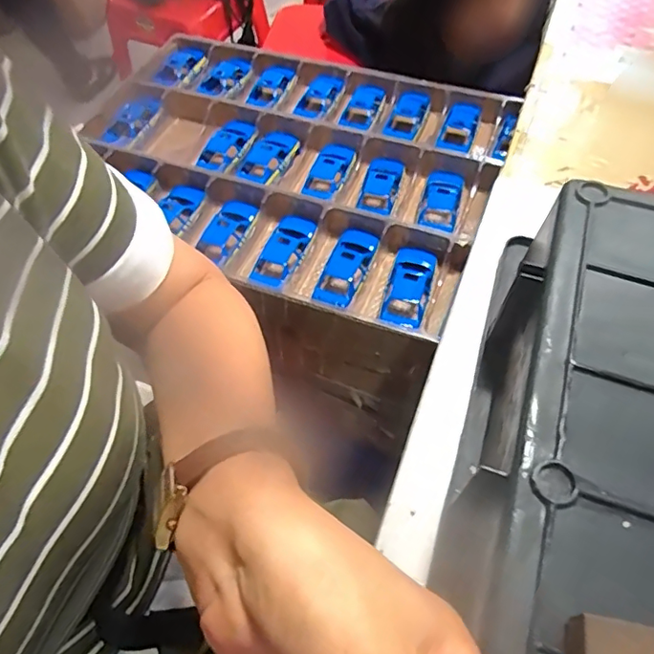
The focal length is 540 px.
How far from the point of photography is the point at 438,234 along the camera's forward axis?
0.640 metres

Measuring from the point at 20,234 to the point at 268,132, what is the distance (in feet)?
2.032

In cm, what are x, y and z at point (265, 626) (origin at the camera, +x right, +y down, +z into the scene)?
(-1.8, 8.8, 15.7)

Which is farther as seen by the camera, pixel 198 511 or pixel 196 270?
pixel 196 270

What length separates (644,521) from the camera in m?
0.229

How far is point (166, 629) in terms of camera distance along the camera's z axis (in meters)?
0.415

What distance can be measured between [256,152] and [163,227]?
47.3 cm

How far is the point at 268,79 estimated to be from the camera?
0.889 m

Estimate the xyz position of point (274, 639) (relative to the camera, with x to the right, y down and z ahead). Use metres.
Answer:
(-0.015, 0.090, 0.154)

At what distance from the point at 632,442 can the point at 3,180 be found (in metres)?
0.298

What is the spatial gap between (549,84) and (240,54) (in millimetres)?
542

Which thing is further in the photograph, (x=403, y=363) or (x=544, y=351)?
(x=403, y=363)

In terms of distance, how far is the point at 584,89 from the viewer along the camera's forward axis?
566 millimetres

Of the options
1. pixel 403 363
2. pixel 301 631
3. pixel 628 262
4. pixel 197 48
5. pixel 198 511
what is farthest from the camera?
pixel 197 48

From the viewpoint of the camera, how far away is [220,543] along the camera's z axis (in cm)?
17.6

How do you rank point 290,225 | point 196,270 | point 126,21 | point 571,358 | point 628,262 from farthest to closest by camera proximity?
1. point 126,21
2. point 290,225
3. point 196,270
4. point 628,262
5. point 571,358

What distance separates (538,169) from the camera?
0.488 meters

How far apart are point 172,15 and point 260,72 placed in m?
0.551

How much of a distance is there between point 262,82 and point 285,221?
0.331 meters

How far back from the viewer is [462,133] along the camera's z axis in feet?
2.600

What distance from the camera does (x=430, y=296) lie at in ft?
1.958

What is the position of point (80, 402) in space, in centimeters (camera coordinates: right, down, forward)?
(-10.8, 3.3, 23.6)

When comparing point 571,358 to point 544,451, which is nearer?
point 544,451
